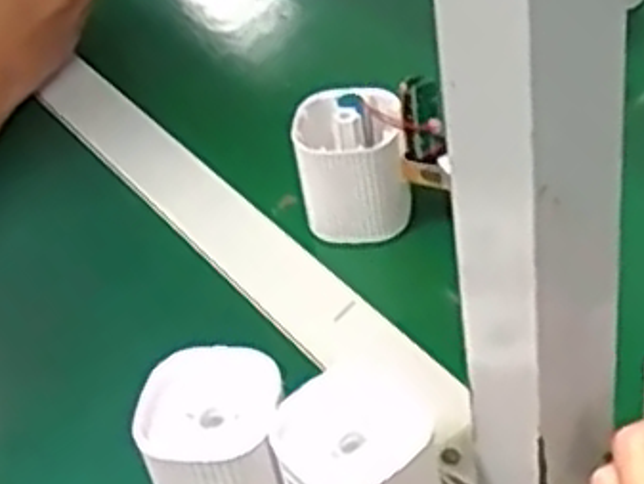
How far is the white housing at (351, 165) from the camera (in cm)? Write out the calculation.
Edges: (351, 87), (351, 244)
Physical span ≈ 8.3 cm
Span in the image = 244 − 87 = 157 px
Focal length ≈ 1140 px
Distance from the camera = focal length × physical span ÷ span in the image = 1140 × 8.3 ÷ 157 = 60.3 cm
